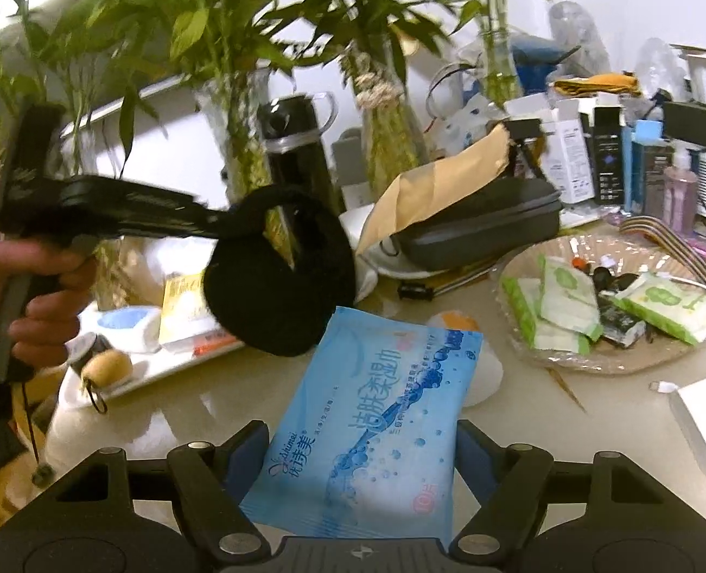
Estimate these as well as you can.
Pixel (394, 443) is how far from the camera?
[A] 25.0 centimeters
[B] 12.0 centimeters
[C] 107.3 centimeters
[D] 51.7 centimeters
[B] 12.0 centimeters
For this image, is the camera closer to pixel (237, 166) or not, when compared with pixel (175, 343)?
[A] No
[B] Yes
[A] No
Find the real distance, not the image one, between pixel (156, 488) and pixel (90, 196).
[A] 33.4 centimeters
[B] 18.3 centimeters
[B] 18.3 centimeters
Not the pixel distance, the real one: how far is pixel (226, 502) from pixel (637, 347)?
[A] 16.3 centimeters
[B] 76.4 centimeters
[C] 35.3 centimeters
[C] 35.3 centimeters
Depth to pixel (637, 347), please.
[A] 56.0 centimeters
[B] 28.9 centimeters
[B] 28.9 centimeters
